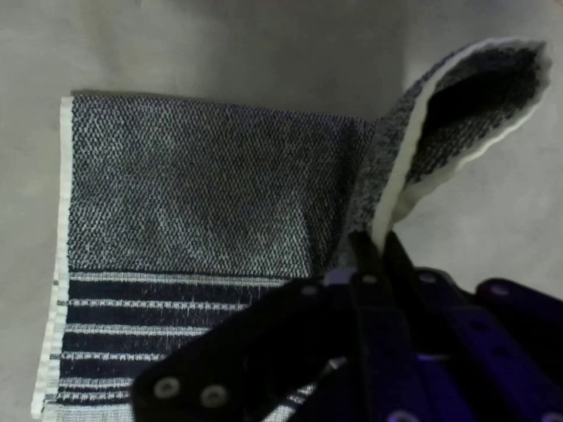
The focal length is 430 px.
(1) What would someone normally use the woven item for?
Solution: drying or wiping things
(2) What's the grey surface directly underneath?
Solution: the striped cloth
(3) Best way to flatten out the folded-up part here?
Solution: grip the raised edge and lay it outward
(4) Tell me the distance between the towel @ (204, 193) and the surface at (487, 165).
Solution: 9.2 in
